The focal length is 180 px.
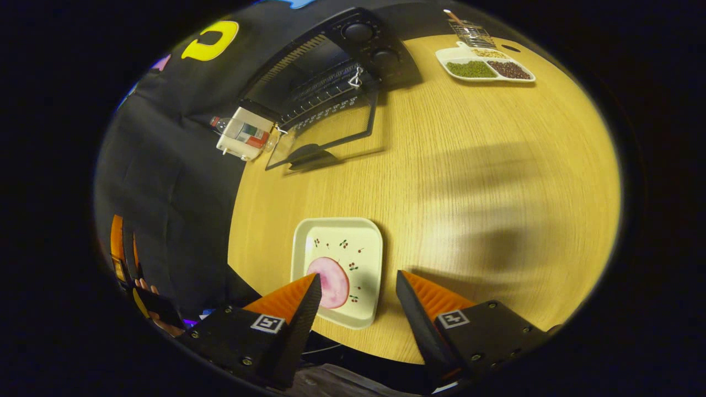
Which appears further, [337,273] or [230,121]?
[230,121]

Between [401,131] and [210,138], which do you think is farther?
[210,138]

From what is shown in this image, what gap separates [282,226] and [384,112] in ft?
0.96

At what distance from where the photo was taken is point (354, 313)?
6.94 inches

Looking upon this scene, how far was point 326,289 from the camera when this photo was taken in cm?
20.1

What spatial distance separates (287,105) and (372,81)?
234mm

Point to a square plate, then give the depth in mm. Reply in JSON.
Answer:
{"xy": [366, 253], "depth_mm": 193}

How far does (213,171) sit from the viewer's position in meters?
0.88

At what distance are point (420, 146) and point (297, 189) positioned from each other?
22.9cm

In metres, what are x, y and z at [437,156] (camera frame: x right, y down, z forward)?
(0.091, -0.058, 0.175)

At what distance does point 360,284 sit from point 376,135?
22.4 centimetres

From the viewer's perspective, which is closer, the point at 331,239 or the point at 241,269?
the point at 331,239

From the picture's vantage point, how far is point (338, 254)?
0.706 ft

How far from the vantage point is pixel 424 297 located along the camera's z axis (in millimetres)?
92

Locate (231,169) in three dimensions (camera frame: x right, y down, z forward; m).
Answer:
(-0.826, -0.252, 0.954)

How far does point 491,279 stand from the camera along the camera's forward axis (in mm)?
109

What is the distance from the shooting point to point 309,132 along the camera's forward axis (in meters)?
0.28

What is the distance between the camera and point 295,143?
0.28 meters

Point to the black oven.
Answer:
(325, 71)
